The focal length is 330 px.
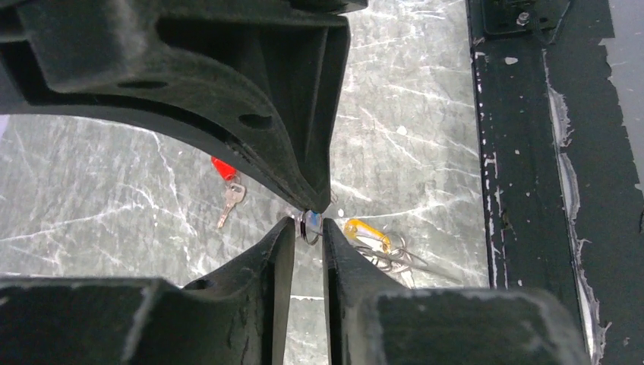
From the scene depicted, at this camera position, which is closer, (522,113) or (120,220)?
(522,113)

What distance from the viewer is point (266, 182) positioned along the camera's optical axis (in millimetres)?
123

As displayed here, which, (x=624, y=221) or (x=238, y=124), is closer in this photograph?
(x=238, y=124)

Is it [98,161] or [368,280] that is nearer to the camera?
[368,280]

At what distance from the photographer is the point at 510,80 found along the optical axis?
1.070ft

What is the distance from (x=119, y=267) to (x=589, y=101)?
1.724 ft

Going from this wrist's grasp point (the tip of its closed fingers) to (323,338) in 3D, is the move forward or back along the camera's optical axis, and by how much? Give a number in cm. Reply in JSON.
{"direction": "forward", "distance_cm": 15.3}

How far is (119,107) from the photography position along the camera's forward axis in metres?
0.068

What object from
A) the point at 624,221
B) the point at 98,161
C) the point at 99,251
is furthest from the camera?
the point at 98,161

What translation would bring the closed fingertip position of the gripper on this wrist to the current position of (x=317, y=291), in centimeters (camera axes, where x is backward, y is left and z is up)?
(-16.7, -0.3, -8.6)

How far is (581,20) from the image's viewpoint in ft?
1.058

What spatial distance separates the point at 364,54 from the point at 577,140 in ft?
0.762

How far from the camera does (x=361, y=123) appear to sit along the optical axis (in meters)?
0.359

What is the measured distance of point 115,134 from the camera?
459 mm

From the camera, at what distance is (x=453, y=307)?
32 millimetres

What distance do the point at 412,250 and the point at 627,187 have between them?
182 mm

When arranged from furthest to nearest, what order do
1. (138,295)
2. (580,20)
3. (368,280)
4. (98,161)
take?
(98,161), (580,20), (368,280), (138,295)

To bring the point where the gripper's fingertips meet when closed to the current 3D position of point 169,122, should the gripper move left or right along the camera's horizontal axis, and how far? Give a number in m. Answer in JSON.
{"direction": "left", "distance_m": 0.032}

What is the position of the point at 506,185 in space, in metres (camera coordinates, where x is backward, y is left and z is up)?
(-0.298, -0.170, -0.001)

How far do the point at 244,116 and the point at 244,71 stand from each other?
0.012 m

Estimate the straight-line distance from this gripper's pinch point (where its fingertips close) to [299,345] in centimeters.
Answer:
20.6

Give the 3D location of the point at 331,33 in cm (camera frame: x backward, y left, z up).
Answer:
(-11.9, -0.4, 5.5)

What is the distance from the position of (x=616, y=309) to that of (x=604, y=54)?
229 mm

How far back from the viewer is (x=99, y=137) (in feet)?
1.530

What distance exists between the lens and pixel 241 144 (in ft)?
0.330

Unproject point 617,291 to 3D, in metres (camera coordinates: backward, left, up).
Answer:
(-0.250, -0.228, -0.082)

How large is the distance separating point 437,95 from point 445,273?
0.181 metres
